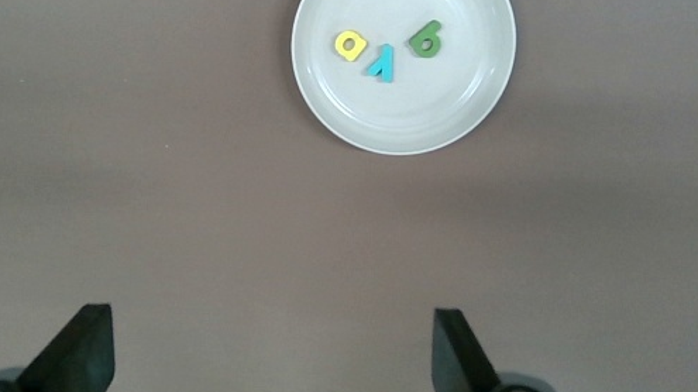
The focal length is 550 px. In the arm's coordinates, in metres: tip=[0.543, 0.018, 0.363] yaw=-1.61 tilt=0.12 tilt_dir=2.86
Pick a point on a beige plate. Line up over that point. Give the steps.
Beige plate: pixel (325, 83)
Going straight down, the gripper lands at: (309, 99)
Offset right in the picture ≈ 0.015 m
Offset up in the picture ≈ 0.013 m
Picture right, in the arm's axes = (cos(yaw), sin(yaw)) = (cos(-1.61), sin(-1.61)) = (-0.039, -0.999)
Picture up, in the arm's axes = (-sin(yaw), cos(yaw)) = (0.999, -0.039)
Move = offset right × picture right + offset up × picture up = 0.015 × (-0.039, -0.999) + 0.013 × (0.999, -0.039) = (0.012, -0.015) m
Goal = tip + move = (0.543, 0.018) + (0.012, -0.015) = (0.555, 0.003) m
Distance to move = √(0.012² + (-0.015)²) = 0.019 m
Lined up to begin with (within 0.02 m)? 0.019 < 0.02, so yes
